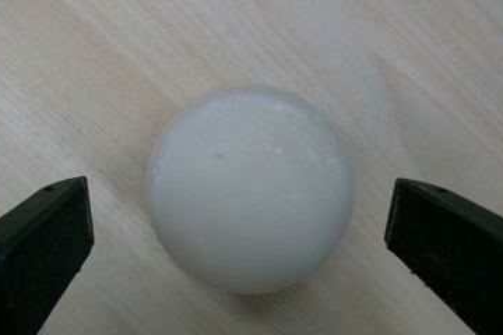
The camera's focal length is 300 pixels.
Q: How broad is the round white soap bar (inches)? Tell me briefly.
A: 2.5 in, roughly.
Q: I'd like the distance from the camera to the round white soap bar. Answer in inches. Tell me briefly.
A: 3.5 in, roughly.
